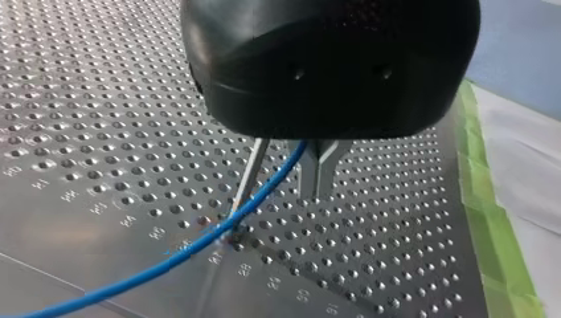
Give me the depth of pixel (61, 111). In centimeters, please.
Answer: That's 31 centimeters.
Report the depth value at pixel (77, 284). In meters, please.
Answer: Somewhere near 0.21 meters.
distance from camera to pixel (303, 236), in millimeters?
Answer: 292 millimeters or so.
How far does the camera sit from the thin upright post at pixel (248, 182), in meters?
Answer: Looks like 0.24 meters.
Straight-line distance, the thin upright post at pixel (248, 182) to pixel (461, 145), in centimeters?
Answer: Roughly 37 centimeters.
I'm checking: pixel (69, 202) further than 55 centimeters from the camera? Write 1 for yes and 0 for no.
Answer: 0
